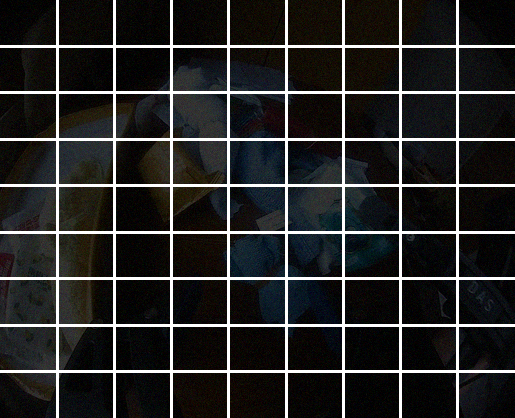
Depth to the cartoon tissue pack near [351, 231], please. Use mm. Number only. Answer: 129
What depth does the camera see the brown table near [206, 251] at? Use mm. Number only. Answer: 162
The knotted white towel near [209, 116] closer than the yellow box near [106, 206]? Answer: No
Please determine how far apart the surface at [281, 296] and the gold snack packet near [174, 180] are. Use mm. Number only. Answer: 124
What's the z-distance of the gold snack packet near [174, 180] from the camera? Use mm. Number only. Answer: 151
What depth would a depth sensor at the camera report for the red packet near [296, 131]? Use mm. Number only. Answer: 172
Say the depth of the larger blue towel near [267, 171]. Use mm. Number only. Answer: 168
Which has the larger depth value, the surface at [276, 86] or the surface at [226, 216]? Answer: surface at [276, 86]
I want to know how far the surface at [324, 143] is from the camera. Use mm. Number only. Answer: 174
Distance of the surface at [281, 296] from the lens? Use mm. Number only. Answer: 136
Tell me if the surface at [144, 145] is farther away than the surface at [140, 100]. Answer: No
